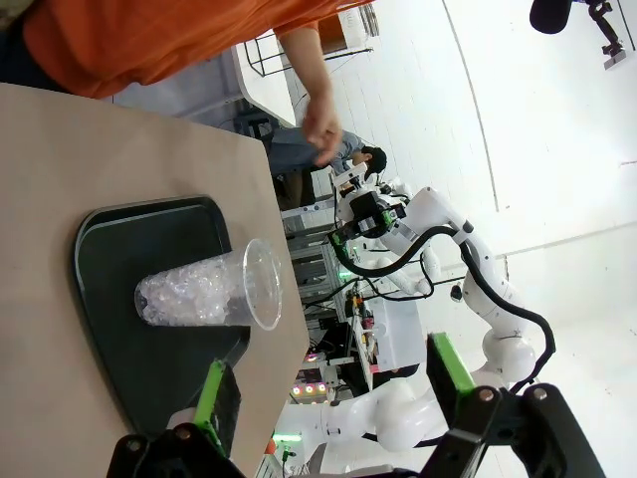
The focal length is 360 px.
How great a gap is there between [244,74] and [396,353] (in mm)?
2190

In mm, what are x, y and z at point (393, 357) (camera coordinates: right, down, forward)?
(476, 721, 2524)

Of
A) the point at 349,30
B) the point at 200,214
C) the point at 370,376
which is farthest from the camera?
the point at 370,376

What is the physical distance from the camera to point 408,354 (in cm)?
248.1

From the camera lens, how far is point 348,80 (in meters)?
3.764

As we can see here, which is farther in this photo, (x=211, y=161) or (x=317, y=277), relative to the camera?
(x=317, y=277)

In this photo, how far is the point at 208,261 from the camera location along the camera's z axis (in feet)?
1.126

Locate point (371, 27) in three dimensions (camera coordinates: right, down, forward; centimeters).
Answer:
(11.8, -63.0, 83.4)

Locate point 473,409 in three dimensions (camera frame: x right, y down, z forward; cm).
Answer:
(4.2, 4.4, 9.3)

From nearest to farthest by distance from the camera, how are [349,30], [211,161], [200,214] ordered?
1. [200,214]
2. [211,161]
3. [349,30]

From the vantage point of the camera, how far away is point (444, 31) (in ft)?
11.078

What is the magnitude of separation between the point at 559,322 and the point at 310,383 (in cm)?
329.3

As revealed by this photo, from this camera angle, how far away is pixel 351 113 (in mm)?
3855

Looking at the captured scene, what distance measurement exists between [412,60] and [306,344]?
371.0 centimetres

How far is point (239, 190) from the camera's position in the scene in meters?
0.701

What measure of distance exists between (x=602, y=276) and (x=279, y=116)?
4503 mm

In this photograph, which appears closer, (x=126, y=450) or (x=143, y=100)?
(x=126, y=450)

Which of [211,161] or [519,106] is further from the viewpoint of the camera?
[519,106]

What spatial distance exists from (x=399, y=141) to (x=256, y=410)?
370.8cm

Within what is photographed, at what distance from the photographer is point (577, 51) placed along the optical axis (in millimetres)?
3033

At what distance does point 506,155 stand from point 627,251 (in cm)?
212.8

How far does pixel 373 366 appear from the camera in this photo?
2.789 m

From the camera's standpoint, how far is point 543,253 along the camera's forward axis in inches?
148.36
